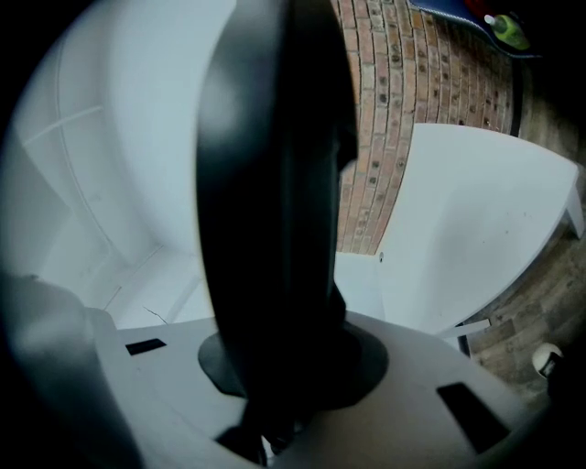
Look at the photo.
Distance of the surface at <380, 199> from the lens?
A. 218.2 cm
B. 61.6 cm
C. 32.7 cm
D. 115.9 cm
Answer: C. 32.7 cm
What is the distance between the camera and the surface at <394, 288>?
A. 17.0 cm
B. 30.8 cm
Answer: B. 30.8 cm
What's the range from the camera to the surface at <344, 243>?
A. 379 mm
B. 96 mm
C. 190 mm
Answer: A. 379 mm
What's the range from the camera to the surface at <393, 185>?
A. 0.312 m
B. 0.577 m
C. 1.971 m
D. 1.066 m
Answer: A. 0.312 m
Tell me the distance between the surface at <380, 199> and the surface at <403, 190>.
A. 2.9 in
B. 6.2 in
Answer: A. 2.9 in
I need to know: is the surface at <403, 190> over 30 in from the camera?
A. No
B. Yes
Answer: A. No
